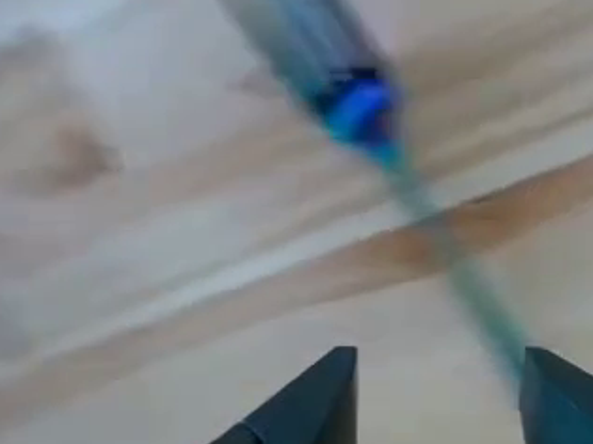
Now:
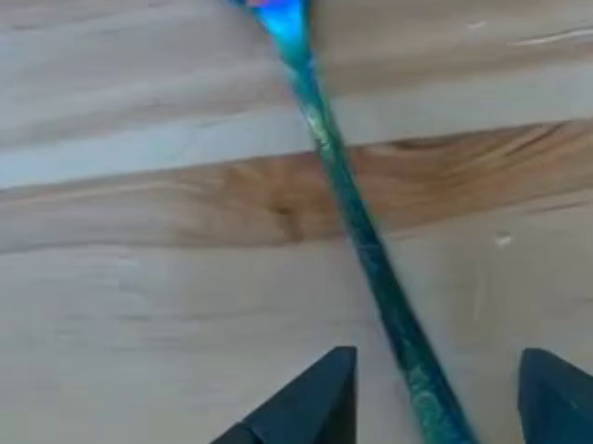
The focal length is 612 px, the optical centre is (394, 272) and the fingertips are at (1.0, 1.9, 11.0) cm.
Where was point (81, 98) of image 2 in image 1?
[281, 219]
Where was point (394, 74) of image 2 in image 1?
[463, 160]
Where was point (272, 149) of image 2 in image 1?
[399, 222]
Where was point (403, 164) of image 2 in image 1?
[480, 212]
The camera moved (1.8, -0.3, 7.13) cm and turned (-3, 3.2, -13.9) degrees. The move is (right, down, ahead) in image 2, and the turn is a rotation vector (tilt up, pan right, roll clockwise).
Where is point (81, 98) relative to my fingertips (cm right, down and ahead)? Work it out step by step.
Same point in image 1: (281, 219)
Lens distortion: small
With the camera's turn undone = (281, 219) rotated by (3, -3.2, 13.9) degrees = (265, 156)
Shift in x = 265 - 81 = 184 px
Pixels from centre = 265 - 394 = -129 px
Depth = (focal length · move right - pixels from centre · move ahead) / shift = (612 · 1.8 - (-129) · 7.13) / 184 = (1101.6 - (-919.77)) / 184 = 2021.37 / 184 = 11.0 cm
Right of the camera = (x - centre x) · depth / focal length = (81 - 394) · 11.0 / 612 = -5.6 cm
Down from the camera = (y - centre y) · depth / focal length = (98 - 272) · 11.0 / 612 = -3.1 cm
From the fingertips = (right, down, depth) - fingertips = (-5.6, -3.1, 11.0) - (1.0, 1.9, 11.0) = (-6.6, -5.0, 0.0) cm
If I closed now, would that point be between the fingertips? no
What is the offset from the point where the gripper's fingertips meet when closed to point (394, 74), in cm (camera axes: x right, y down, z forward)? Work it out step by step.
Same point in image 1: (463, 160)
Lens distortion: small
With the camera's turn undone = (463, 160) rotated by (3, -3.2, 13.9) degrees = (458, 144)
Shift in y = 144 - 74 = 70 px
Pixels from centre = 144 - 272 = -128 px
Depth = (focal length · move down - pixels from centre · move ahead) / shift = (612 · (-0.3) - (-128) · 7.13) / 70 = (-183.6 - (-912.64)) / 70 = 729.04 / 70 = 10.4 cm
Right of the camera = (x - centre x) · depth / focal length = (394 - 394) · 10.4 / 612 = 0.0 cm
Down from the camera = (y - centre y) · depth / focal length = (74 - 272) · 10.4 / 612 = -3.4 cm
From the fingertips = (right, down, depth) - fingertips = (0.0, -3.4, 10.4) - (1.0, 1.9, 11.0) = (-1.0, -5.3, -0.6) cm
If I closed now, would that point be between the fingertips? no
